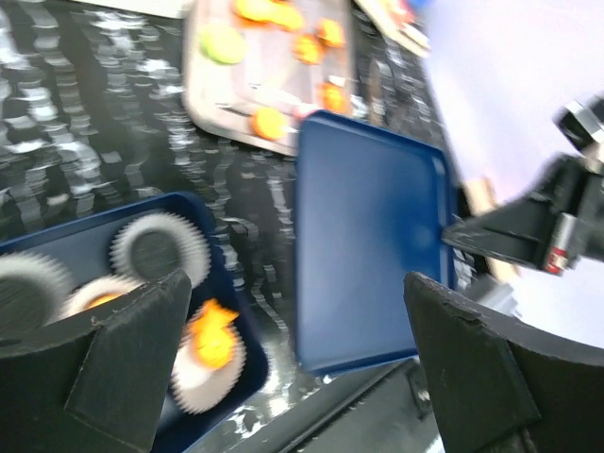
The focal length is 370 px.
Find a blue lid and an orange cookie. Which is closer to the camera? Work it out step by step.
Blue lid: pixel (374, 192), depth ≈ 29.2 cm
Orange cookie: pixel (307, 47), depth ≈ 52.3 cm
Compare the depths: 29.2 < 52.3
Closer: blue lid
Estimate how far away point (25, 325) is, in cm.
25.7
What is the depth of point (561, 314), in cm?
71.8
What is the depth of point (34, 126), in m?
0.30
